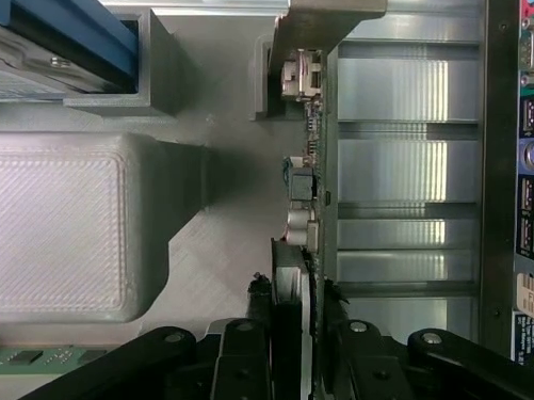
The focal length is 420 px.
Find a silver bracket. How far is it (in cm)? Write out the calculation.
Location: (329, 3)
Edge pixels: (289, 8), (381, 16)
Apparent span = sqrt((381 - 289)^2 + (16 - 8)^2) = 92 px
True span ≈ 1.9 cm
Distance = focal length * true span / apparent span = 420 * 1.9 / 92 = 8.7 cm
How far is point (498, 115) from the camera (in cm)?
19.2
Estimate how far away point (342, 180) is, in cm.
20.8
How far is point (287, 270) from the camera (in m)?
0.131
